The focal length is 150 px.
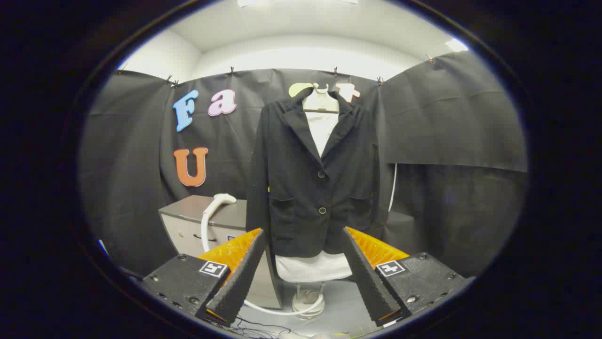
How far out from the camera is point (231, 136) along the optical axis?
85.8cm

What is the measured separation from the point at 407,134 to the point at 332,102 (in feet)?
1.889

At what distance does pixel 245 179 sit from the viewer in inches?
35.42

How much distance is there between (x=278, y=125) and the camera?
44.2cm

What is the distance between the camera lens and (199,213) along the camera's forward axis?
0.499 meters

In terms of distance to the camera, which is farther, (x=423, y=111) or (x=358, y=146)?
(x=423, y=111)

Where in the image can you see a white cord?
(393, 188)

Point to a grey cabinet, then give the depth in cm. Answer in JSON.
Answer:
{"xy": [188, 216], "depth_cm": 43.9}

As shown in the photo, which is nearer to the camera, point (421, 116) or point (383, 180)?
point (421, 116)

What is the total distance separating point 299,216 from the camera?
0.436 meters

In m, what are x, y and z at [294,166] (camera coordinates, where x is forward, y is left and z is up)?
(0.440, 0.033, 0.016)

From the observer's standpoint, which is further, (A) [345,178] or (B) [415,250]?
(B) [415,250]

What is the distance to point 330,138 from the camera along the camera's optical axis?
0.463 m

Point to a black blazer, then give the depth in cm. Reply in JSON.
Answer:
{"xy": [310, 183], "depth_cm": 44.3}

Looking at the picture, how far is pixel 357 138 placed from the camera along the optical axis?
47.4 cm

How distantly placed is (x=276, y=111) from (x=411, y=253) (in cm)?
115.7

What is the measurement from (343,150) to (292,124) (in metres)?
0.183

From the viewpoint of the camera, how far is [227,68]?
0.781m

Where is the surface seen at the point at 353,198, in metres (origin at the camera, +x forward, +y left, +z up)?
(0.454, -0.152, -0.098)

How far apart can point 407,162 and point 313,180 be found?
0.663 meters

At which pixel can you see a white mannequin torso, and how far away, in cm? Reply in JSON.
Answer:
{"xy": [321, 124], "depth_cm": 47.5}
